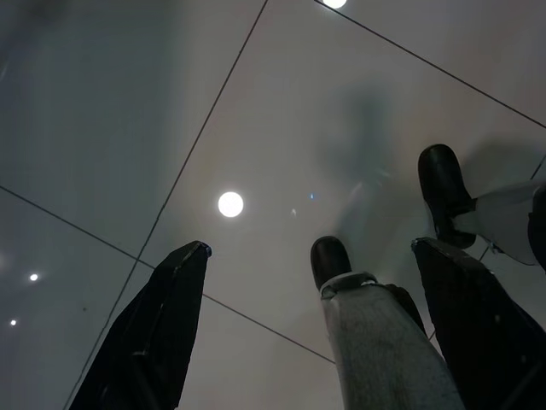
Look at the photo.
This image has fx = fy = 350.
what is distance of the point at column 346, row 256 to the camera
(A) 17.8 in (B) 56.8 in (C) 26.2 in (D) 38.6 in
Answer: C
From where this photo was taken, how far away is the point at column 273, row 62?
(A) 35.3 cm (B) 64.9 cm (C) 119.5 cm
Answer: B
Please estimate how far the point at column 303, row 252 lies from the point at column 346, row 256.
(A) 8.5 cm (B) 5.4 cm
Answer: A
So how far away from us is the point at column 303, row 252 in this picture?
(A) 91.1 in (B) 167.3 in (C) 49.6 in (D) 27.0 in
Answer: D
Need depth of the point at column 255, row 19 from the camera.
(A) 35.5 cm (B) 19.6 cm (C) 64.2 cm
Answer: C
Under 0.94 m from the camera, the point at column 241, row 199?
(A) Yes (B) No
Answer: A
